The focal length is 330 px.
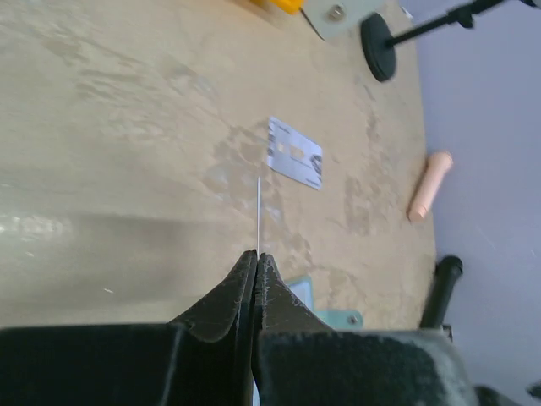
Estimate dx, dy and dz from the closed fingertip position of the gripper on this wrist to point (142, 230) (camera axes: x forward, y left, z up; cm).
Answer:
(7.2, 8.1, 0.8)

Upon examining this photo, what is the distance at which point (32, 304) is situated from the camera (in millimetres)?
170

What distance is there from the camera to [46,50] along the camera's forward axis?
188 millimetres

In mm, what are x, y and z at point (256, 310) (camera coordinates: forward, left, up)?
(84, 5, -27)

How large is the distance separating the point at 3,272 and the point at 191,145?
5.62 inches

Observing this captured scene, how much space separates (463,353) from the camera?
0.700 meters

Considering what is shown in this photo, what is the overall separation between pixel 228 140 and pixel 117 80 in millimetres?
99

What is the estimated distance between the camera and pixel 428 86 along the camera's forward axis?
2.492 ft

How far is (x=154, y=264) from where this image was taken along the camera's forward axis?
0.733 feet

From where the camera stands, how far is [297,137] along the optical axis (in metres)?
0.367

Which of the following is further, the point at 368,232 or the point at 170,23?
the point at 368,232

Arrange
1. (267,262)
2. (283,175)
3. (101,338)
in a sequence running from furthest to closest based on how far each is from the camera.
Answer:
(283,175)
(267,262)
(101,338)

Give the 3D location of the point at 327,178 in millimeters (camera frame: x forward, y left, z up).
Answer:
(405, -63, 33)

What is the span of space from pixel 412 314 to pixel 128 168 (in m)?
0.539

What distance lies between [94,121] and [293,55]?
0.251 metres

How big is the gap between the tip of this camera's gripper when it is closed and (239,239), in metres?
0.139

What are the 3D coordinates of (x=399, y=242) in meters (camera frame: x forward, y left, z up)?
(0.562, -0.211, -0.063)

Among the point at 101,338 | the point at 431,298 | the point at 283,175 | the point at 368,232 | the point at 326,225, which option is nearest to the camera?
the point at 101,338

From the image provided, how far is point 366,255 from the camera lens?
0.462 meters

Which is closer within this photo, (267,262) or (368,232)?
(267,262)

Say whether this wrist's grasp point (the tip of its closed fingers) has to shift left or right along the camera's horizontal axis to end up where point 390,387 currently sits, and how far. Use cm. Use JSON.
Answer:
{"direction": "right", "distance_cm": 1.9}

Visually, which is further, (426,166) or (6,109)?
(426,166)

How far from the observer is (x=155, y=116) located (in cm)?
23.6

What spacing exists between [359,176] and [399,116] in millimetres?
236

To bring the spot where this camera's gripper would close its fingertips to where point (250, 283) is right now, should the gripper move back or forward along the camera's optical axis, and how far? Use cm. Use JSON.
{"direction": "back", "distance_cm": 4.3}

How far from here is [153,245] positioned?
224mm

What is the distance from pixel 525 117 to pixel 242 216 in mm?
650
